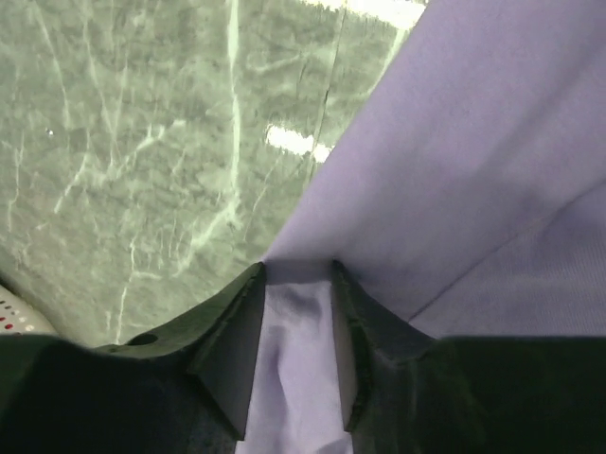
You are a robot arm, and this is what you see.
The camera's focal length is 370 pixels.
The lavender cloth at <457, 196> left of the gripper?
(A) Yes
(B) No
B

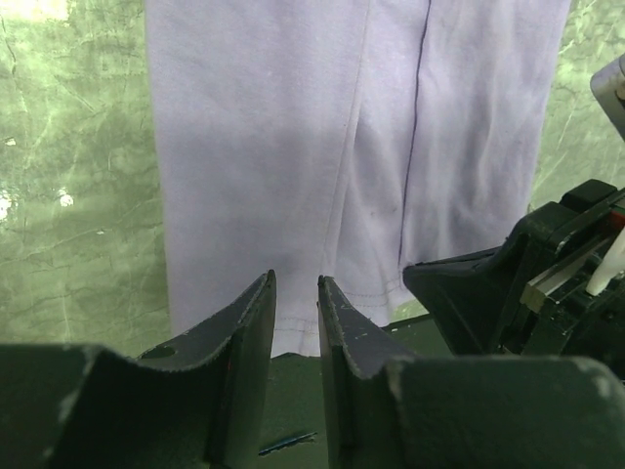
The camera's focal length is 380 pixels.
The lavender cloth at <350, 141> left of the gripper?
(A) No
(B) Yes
A

